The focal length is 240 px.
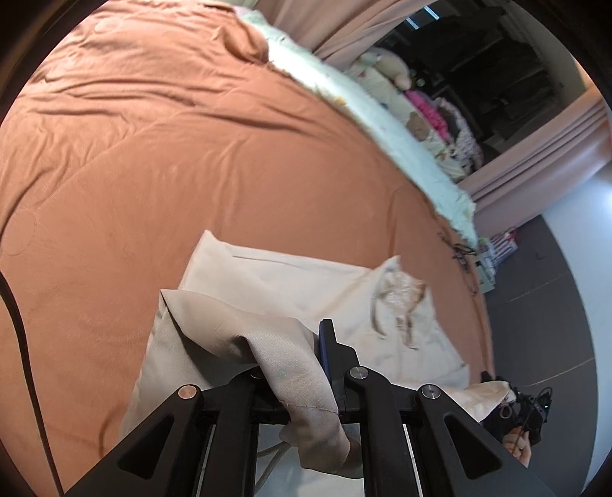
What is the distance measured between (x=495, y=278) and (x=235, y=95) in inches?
80.44

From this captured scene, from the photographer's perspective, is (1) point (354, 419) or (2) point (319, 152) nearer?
(1) point (354, 419)

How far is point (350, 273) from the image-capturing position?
0.33m

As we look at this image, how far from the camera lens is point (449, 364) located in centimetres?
40.8

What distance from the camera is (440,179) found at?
3.229ft

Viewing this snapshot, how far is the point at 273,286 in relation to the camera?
0.24 meters

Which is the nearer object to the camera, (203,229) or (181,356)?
(181,356)

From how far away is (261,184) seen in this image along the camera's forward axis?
0.31 m

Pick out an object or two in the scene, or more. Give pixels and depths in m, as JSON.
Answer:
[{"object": "large cream garment", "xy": [290, 283], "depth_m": 0.253}, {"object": "orange bedspread", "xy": [183, 145], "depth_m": 0.253}, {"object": "pale blanket", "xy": [382, 114], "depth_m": 0.860}]

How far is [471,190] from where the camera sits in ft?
4.11

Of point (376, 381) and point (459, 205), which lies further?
point (459, 205)

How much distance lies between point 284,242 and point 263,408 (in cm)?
23.3

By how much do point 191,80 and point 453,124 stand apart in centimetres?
163.6

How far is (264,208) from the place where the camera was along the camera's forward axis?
0.960ft

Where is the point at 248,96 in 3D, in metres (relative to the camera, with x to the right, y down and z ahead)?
(-0.126, -0.361, 0.398)

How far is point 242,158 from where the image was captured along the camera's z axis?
1.017ft

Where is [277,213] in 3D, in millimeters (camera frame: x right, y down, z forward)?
(-39, -66, 301)

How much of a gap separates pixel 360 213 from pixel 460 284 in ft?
1.69
